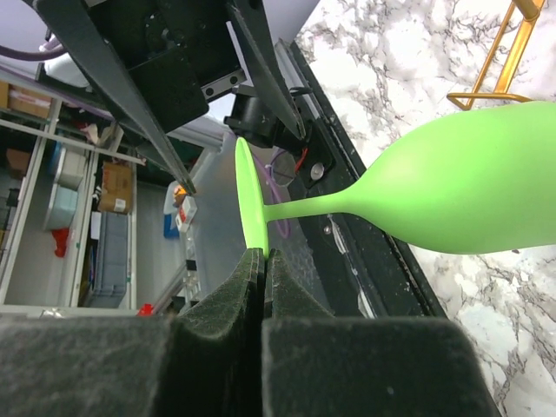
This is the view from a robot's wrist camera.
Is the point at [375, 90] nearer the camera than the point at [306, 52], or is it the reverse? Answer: the point at [375, 90]
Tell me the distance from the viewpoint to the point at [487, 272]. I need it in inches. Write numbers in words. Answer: thirteen inches
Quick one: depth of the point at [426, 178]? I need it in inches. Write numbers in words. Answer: six inches
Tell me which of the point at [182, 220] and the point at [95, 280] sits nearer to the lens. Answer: the point at [182, 220]
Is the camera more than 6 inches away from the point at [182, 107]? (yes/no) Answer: yes
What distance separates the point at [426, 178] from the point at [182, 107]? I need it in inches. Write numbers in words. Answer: seven inches
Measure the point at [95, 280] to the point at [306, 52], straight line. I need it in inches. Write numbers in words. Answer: seventy-four inches
